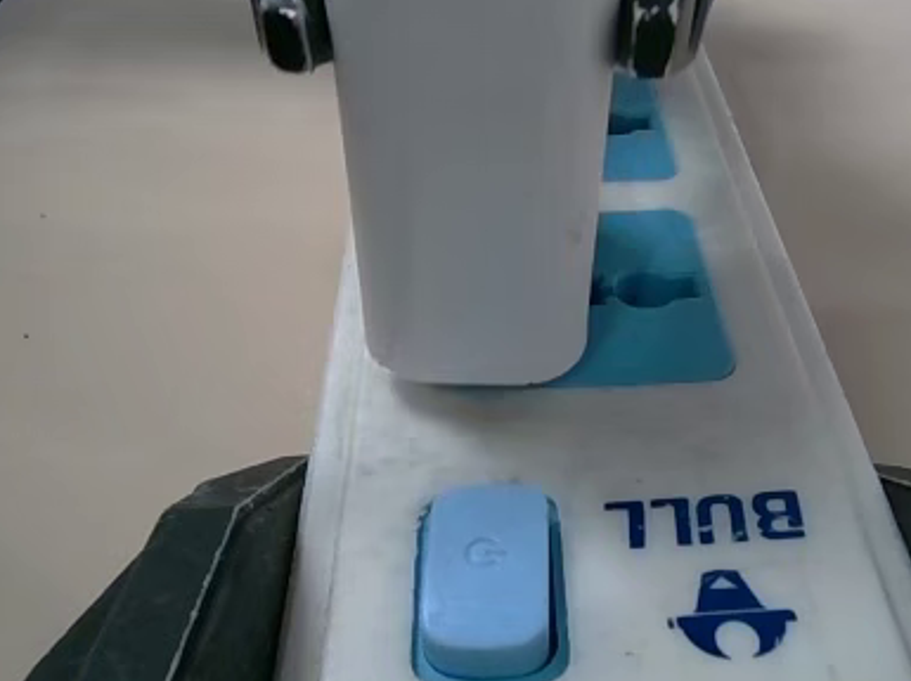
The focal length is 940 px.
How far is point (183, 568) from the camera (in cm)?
6.9
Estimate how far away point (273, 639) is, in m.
0.078
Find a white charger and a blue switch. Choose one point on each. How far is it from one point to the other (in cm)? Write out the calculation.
White charger: at (467, 93), depth ≈ 7.3 cm
Blue switch: at (481, 585), depth ≈ 7.5 cm
Difference across the image ≈ 3.9 cm
Depth difference = 7.5 − 7.3 = 0.2 cm
Distance = √(difference across the image² + depth difference²) = √(3.9² + 0.2²) = 3.9 cm
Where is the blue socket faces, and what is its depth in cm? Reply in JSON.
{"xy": [658, 275], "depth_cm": 10.8}
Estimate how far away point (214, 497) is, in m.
0.079
